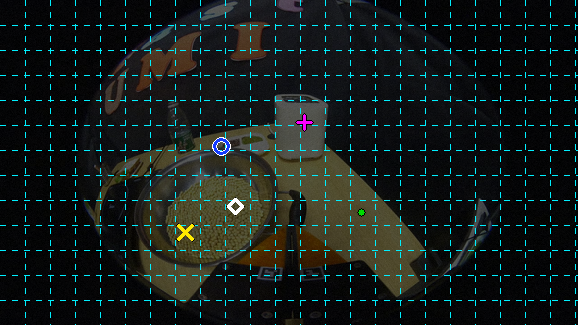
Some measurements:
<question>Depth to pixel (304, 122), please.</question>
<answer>Roughly 287 mm from the viewpoint.</answer>
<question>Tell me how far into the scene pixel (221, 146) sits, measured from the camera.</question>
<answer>414 mm or so.</answer>
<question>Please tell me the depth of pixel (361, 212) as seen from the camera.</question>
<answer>Estimated at 213 mm.</answer>
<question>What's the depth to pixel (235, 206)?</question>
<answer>The camera is 211 mm from pixel (235, 206).</answer>
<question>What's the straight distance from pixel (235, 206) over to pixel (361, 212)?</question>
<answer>They're about 207 mm apart.</answer>
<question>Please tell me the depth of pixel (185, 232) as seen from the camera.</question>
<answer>158 mm, roughly.</answer>
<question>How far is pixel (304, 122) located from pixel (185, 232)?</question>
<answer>Around 317 mm, point to point.</answer>
